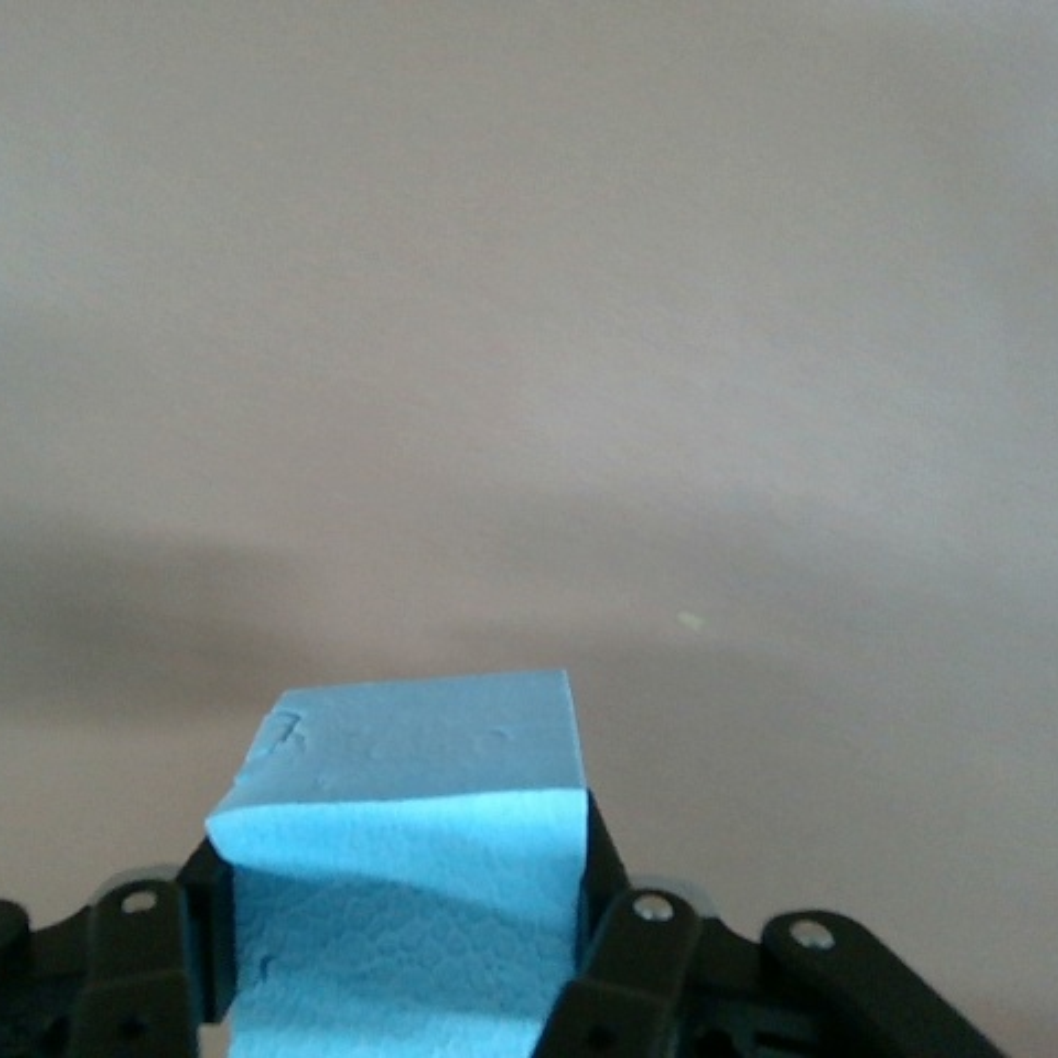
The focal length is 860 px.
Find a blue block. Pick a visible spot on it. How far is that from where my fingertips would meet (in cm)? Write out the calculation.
Where the fingertips would meet: at (418, 861), depth ≈ 16.4 cm
Blue block: at (400, 827), depth ≈ 12.0 cm
Ahead = object depth − fingertip depth = 12.0 − 16.4 = -4.4 cm
Right of the fingertips ≈ 0.0 cm
Down from the fingertips ≈ -2.2 cm
Distance = √(ahead² + right² + down²) = √((-4.4)² + 0.0² + (-2.2)²) = 4.9 cm
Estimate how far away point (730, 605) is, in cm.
35.0
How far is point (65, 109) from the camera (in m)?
0.277
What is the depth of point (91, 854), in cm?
31.9
